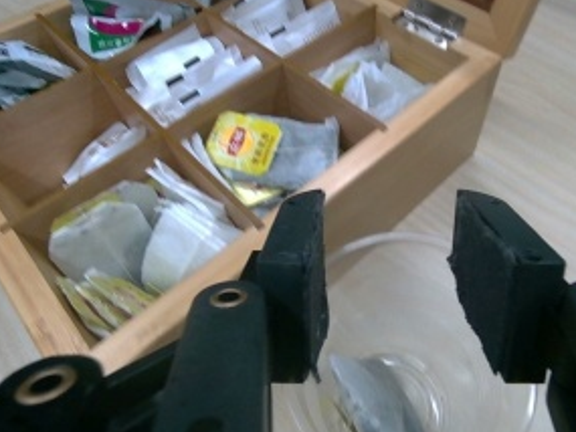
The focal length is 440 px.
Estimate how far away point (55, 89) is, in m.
0.217
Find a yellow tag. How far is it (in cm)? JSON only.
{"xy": [243, 140], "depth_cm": 20.8}
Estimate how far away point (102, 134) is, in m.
0.247
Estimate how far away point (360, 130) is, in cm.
20.5
